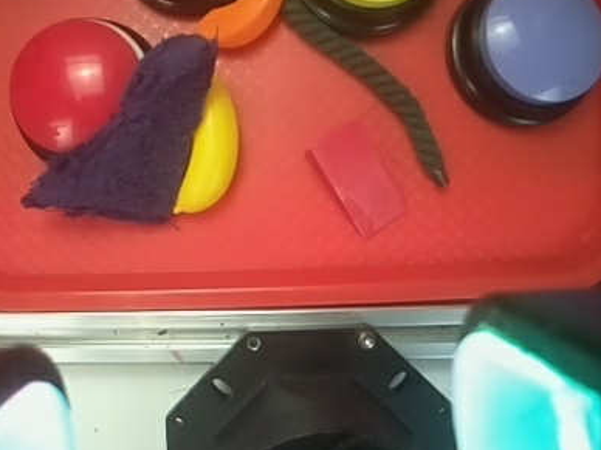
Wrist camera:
How far is the red tray near x=262, y=272 from me, looking through this camera? Tell me briefly. Answer: About 29.0cm from the camera.
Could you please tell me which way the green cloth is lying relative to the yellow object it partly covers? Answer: The cloth is actually dark purple rather than green, and it lies to the left of the yellow object.
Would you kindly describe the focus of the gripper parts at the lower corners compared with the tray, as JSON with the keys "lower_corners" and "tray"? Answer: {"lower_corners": "blurry", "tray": "fairly sharp"}
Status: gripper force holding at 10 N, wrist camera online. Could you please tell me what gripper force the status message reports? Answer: The status message reports a gripper force of 10 N.
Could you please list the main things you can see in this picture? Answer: Tray, round buttons, cloth, rope-like strip, yellow and orange objects, flat red piece, black mount.
Which has more distance from the camera: the purple cloth near x=129, y=146 or the point near x=358, y=173? Answer in a sentence. Answer: The point near x=358, y=173 is further.
Looking from the camera, how much further away is pixel x=62, y=328 than the red button near x=73, y=84? Tell me briefly. Answer: 4.0cm farther.
